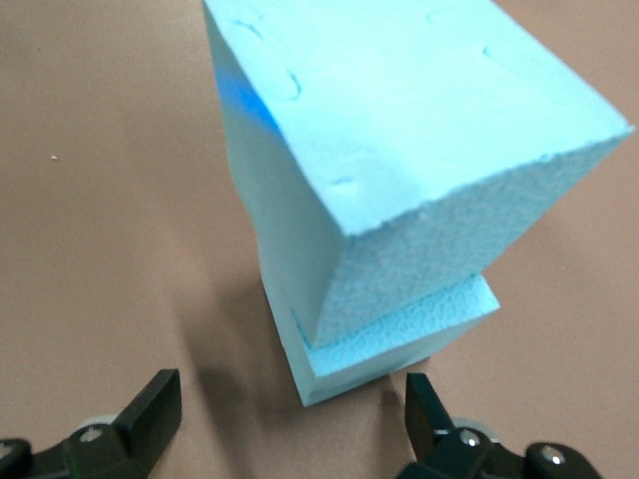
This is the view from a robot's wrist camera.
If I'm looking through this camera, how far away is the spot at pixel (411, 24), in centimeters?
about 7.2 cm

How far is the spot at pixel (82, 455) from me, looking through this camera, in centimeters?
about 9.8 cm

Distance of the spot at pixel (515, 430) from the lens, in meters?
about 0.157 m

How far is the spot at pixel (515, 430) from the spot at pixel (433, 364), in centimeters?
about 4.1 cm

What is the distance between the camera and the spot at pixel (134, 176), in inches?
about 7.7 in

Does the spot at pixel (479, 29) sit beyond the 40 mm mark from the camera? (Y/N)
Y

